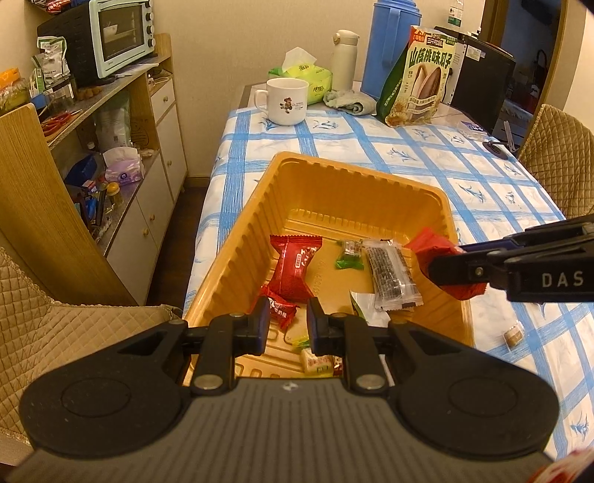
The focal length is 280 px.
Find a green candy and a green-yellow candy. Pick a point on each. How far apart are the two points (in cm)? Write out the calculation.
Green candy: pixel (348, 254), depth: about 28.5 cm
Green-yellow candy: pixel (316, 362), depth: about 20.7 cm
Gap in the image plane: about 9.2 cm
Depth gap = 28.5 - 20.7 = 7.8 cm
Total distance = sqrt(gap in the image plane^2 + depth gap^2) = sqrt(9.2^2 + 7.8^2) = 12.1 cm
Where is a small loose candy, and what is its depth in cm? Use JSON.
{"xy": [514, 331], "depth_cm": 22.4}
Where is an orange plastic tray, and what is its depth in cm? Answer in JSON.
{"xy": [356, 178], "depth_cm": 31.1}
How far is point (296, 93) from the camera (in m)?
0.467
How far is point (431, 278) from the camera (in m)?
0.160
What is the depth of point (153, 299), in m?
0.998
